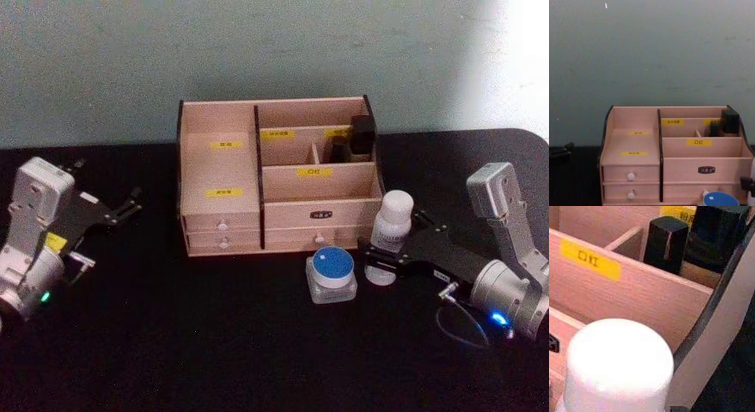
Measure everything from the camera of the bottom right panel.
Q1. depth of pixel <720, 346>
In m, please. Just the number.
A1. 0.315

Q2. depth of pixel <549, 313>
In m, please. Just the number.
A2. 0.225

Q3. depth of pixel <641, 396>
In m, please. Just the number.
A3. 0.122

